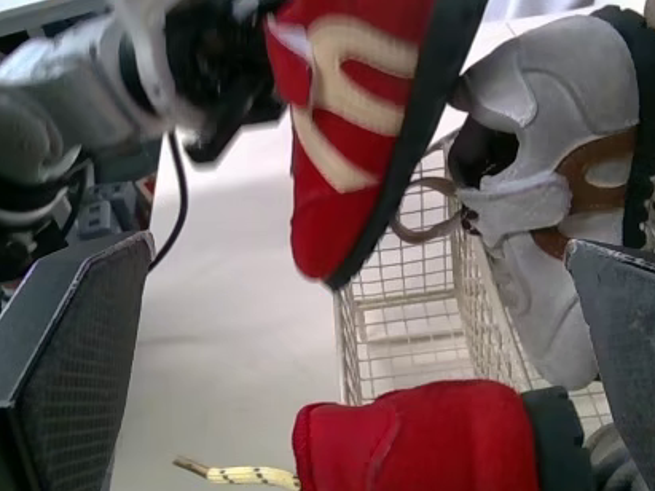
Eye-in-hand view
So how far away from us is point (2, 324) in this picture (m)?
0.067

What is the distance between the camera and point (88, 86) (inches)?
12.2

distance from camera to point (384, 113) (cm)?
19.9

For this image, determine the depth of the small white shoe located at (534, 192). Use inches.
8.7

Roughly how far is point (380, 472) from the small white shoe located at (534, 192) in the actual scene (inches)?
4.9

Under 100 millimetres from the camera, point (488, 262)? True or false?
false

